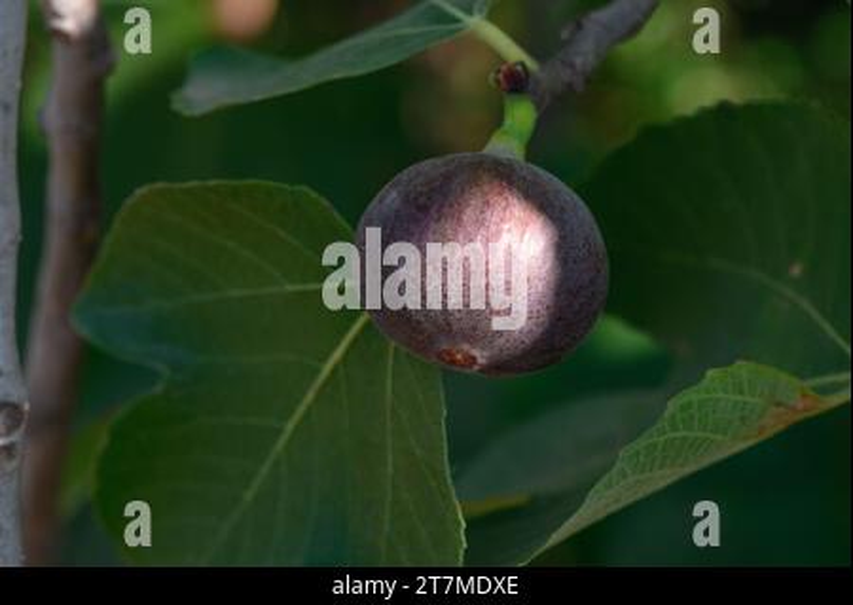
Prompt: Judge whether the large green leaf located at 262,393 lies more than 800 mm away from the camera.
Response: No.

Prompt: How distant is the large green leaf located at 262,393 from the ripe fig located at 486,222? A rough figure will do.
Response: Roughly 118 mm in a straight line.

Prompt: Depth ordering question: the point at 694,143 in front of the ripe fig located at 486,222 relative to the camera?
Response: No.

